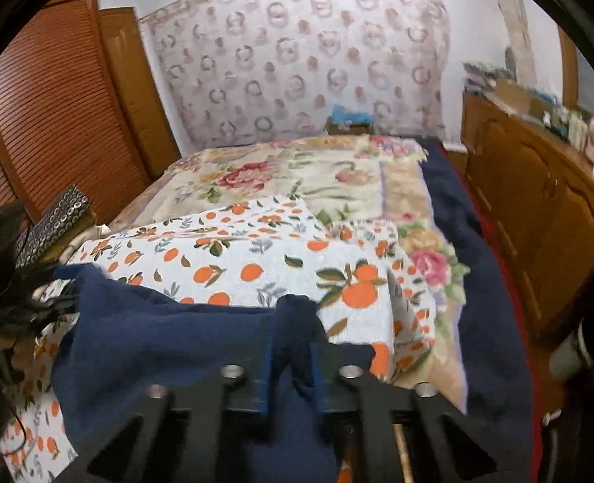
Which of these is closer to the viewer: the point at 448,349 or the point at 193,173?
The point at 448,349.
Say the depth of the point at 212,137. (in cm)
204.1 cm.
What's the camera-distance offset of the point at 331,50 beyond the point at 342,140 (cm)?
23.3 cm.
